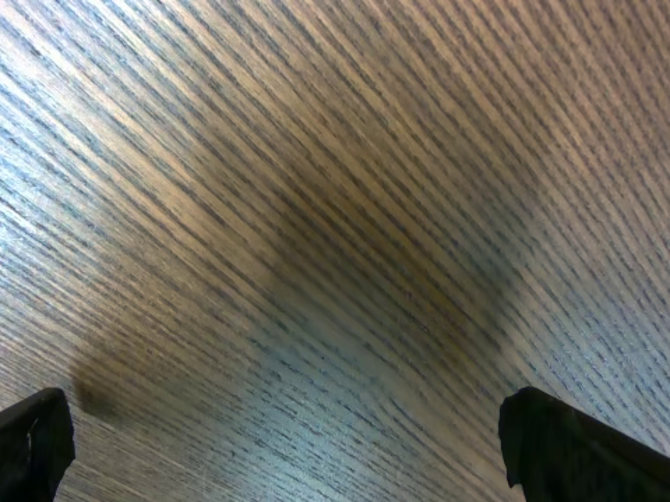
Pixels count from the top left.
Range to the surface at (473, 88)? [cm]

8.3

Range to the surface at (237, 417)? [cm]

10.4

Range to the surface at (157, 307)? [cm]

9.0

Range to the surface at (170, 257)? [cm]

8.7

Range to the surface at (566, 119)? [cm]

8.8

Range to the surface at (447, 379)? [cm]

10.8

